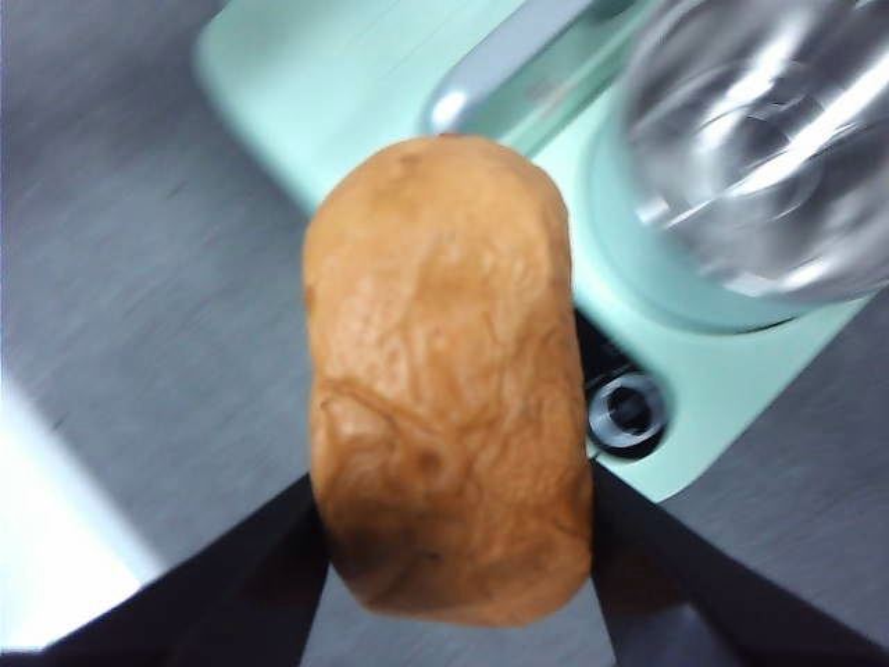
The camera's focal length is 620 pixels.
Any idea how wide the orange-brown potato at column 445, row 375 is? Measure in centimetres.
4.5 centimetres.

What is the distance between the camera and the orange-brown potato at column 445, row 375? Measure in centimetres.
9.5 centimetres.

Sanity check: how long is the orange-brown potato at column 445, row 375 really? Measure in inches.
3.2 inches.

